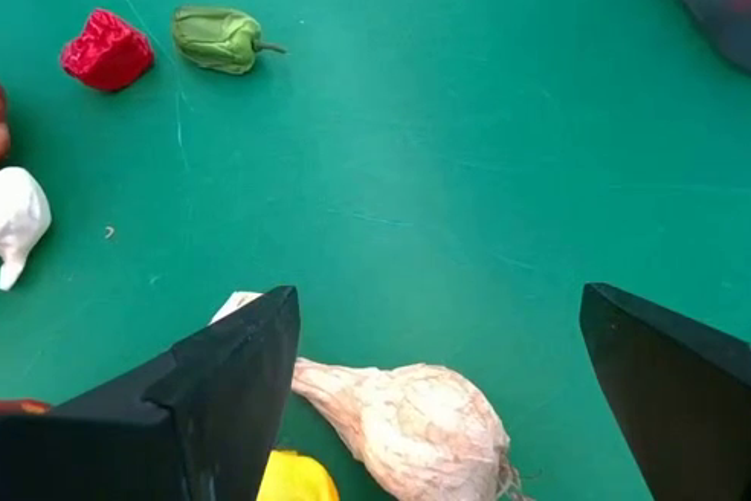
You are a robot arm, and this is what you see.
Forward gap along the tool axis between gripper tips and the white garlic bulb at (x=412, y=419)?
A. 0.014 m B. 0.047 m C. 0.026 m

A.

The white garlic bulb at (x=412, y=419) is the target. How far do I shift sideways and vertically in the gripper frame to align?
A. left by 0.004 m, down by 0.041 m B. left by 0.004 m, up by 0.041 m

A.

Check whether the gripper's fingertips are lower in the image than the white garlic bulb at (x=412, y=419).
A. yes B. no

B.

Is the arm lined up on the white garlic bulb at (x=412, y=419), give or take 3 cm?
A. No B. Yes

A.

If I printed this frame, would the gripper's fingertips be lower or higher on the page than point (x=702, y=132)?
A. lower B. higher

A.

